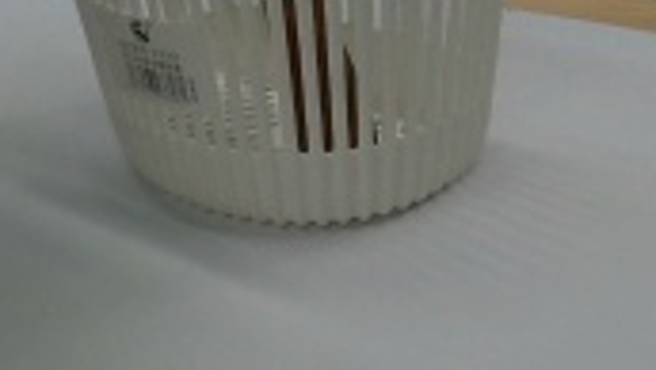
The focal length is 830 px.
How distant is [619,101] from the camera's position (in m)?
0.348

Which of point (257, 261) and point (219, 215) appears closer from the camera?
point (257, 261)

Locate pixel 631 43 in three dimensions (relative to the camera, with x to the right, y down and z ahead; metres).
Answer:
(0.135, -0.062, 0.392)

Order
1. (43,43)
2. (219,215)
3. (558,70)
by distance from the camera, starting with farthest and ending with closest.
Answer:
(43,43), (558,70), (219,215)

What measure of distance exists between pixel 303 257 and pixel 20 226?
107mm

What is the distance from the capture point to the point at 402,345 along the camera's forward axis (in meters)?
0.234

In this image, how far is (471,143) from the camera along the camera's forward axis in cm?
29.6

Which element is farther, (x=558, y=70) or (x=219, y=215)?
(x=558, y=70)

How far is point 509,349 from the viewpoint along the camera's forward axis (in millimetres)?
229

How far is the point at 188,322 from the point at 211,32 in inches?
3.36

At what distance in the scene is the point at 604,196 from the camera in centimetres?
29.1

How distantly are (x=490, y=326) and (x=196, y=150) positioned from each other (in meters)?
0.109

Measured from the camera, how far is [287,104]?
0.256 metres

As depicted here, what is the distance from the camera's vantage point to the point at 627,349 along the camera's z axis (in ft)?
0.745

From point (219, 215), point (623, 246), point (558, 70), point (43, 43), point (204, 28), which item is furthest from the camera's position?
point (43, 43)

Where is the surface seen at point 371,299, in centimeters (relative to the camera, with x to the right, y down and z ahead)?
(1.3, 3.5, 25.1)

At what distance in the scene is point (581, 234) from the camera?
0.896 feet

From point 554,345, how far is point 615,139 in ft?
0.394

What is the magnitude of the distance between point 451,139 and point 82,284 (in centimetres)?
13.2

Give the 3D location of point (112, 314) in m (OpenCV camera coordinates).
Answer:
(-0.067, 0.040, 0.252)

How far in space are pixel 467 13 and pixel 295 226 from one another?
88mm

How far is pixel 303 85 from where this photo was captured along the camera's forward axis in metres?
0.254
